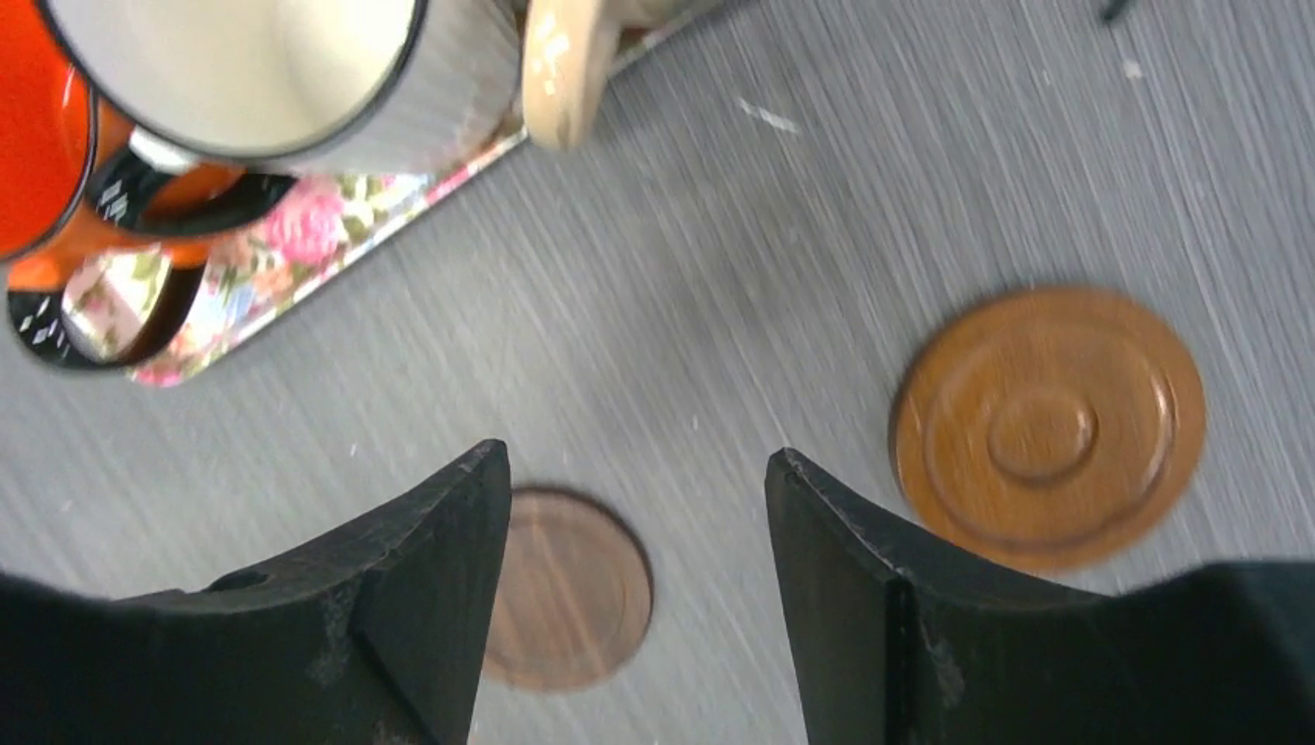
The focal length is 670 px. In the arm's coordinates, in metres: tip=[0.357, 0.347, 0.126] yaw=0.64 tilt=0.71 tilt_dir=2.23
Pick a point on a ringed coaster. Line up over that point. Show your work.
Ringed coaster: pixel (1047, 427)
Spot straight below the gripper: (645, 382)
Offset right in the image ~ 0.149 m
Offset up in the image ~ -0.016 m
Image right, in the arm's axes = (cos(yaw), sin(yaw)) = (cos(0.64), sin(0.64)) = (0.802, 0.597)
Image up, in the arm's axes = (-sin(yaw), cos(yaw)) = (-0.597, 0.802)
Move = offset right * image right + offset up * image up = 0.149 * (0.802, 0.597) + (-0.016) * (-0.597, 0.802) = (0.129, 0.076) m
Goal = tip + move = (0.357, 0.347) + (0.129, 0.076) = (0.486, 0.423) m
Length of the move = sqrt(0.129**2 + 0.076**2) = 0.150 m
Lined up to begin with (within 0.02 m)? 0.150 >= 0.02, so no
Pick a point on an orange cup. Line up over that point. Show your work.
Orange cup: pixel (93, 202)
Spot straight below the gripper: (645, 382)
Offset right in the image ~ -0.134 m
Offset up in the image ~ 0.059 m
Image right, in the arm's axes = (cos(yaw), sin(yaw)) = (cos(0.64), sin(0.64)) = (0.802, 0.597)
Image up, in the arm's axes = (-sin(yaw), cos(yaw)) = (-0.597, 0.802)
Move = offset right * image right + offset up * image up = -0.134 * (0.802, 0.597) + 0.059 * (-0.597, 0.802) = (-0.143, -0.033) m
Goal = tip + move = (0.357, 0.347) + (-0.143, -0.033) = (0.214, 0.314) m
Length of the move = sqrt((-0.143)**2 + (-0.033)**2) = 0.147 m
Lined up to begin with (within 0.02 m)? 0.147 >= 0.02, so no
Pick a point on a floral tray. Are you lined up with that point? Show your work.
Floral tray: pixel (340, 213)
Spot straight below the gripper: (645, 382)
Offset right in the image ~ -0.113 m
Offset up in the image ~ 0.063 m
Image right, in the arm's axes = (cos(yaw), sin(yaw)) = (cos(0.64), sin(0.64)) = (0.802, 0.597)
Image up, in the arm's axes = (-sin(yaw), cos(yaw)) = (-0.597, 0.802)
Move = offset right * image right + offset up * image up = -0.113 * (0.802, 0.597) + 0.063 * (-0.597, 0.802) = (-0.128, -0.017) m
Goal = tip + move = (0.357, 0.347) + (-0.128, -0.017) = (0.229, 0.330) m
Length of the move = sqrt((-0.128)**2 + (-0.017)**2) = 0.129 m
Lined up (within 0.02 m)? 0.129 >= 0.02, so no
